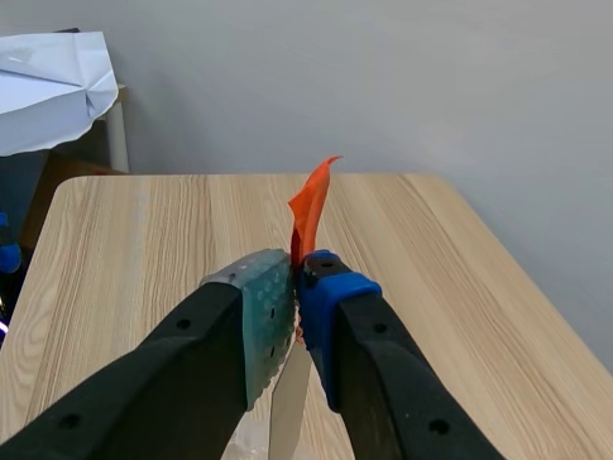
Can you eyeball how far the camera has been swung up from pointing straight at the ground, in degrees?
55 deg.
